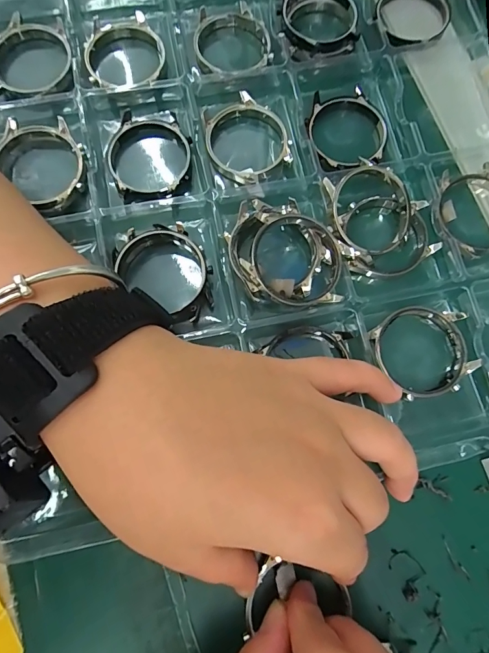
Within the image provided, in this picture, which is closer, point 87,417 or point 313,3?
point 87,417

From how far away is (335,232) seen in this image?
195 mm

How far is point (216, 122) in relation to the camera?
21.7 centimetres

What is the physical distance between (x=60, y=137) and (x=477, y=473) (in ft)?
0.930

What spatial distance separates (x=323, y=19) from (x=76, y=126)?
171 millimetres

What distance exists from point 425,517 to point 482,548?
29mm

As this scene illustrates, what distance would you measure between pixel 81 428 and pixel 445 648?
7.46 inches

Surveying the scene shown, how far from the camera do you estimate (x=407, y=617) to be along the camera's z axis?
17.4 cm

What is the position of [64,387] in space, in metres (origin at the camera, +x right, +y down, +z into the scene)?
(-0.053, 0.018, 0.113)

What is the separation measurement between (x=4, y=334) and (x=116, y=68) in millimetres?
210

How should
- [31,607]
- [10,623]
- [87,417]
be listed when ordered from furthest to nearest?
[31,607] > [10,623] > [87,417]

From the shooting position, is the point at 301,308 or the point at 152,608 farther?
the point at 152,608

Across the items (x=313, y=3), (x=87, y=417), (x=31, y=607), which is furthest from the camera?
(x=313, y=3)

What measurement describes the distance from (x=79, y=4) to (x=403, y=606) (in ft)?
1.212

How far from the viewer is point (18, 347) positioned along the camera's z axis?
113 millimetres

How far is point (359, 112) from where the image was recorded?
0.729 ft

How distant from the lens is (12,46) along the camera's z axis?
0.229 metres

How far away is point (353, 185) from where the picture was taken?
0.713ft

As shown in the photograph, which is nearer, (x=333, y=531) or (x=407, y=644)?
(x=333, y=531)

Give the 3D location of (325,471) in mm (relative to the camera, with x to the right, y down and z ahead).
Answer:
(26, 47, 123)

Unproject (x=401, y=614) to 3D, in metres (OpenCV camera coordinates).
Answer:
(0.072, 0.132, 0.174)

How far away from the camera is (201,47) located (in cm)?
23.9

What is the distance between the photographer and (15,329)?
0.113 meters
